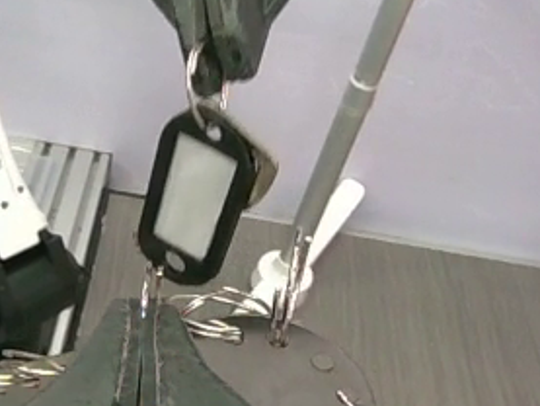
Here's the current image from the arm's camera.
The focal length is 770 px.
proximity winner the surface at (47, 243) vs the surface at (515, 16): The surface at (47, 243).
est. distance the surface at (47, 243) to the surface at (273, 120): 361 millimeters.
viewer distance to the surface at (307, 114): 848 millimeters.
the surface at (119, 108) camera distance: 852 millimeters.
distance between the surface at (307, 114) and the surface at (429, 73): 131 millimeters.
